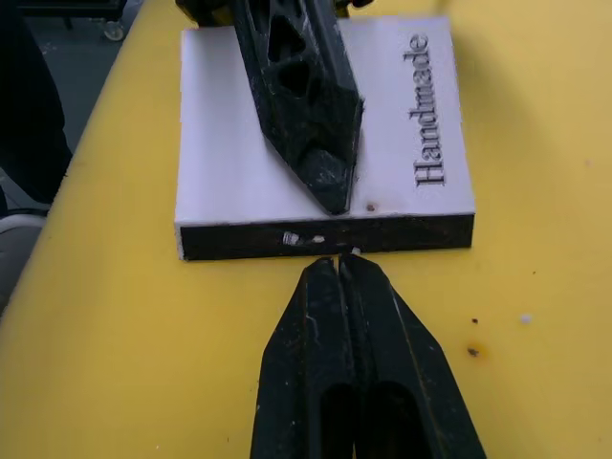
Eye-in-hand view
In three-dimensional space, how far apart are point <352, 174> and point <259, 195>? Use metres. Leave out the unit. 0.026
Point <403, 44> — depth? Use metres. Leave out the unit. 0.117
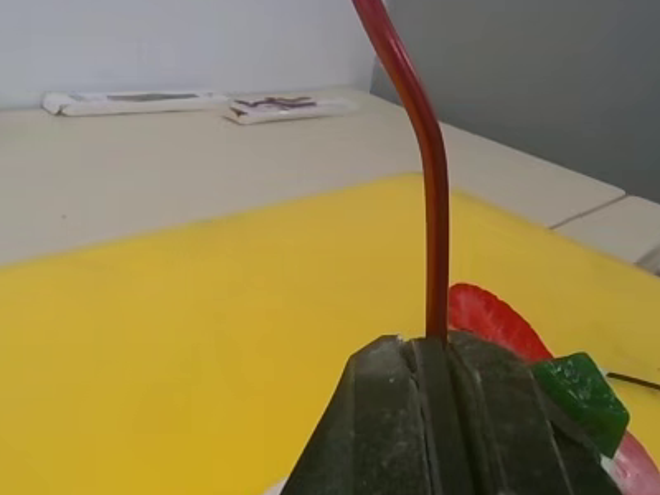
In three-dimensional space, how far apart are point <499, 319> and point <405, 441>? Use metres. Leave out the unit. 0.097
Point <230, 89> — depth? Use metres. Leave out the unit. 0.717
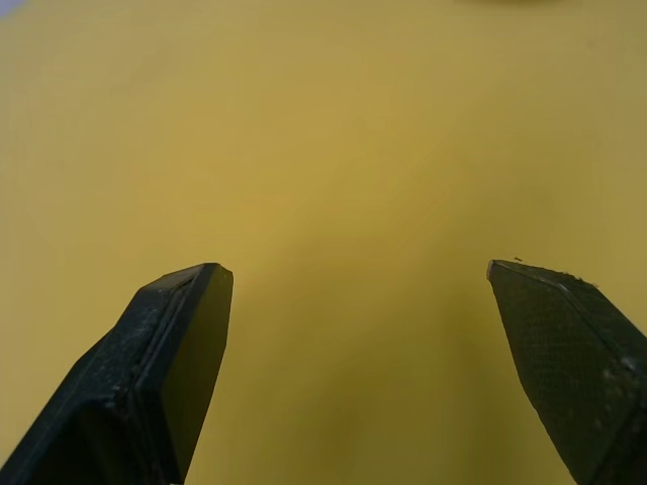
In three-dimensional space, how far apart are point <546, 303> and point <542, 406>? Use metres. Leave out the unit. 0.021
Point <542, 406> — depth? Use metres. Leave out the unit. 0.077
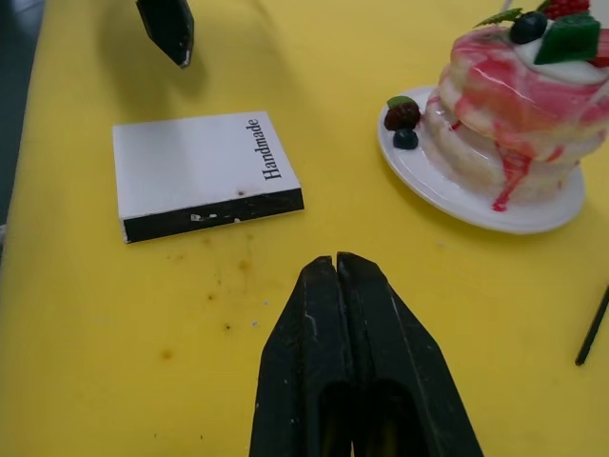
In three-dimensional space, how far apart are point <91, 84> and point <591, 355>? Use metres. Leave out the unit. 0.294
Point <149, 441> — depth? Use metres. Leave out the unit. 0.120
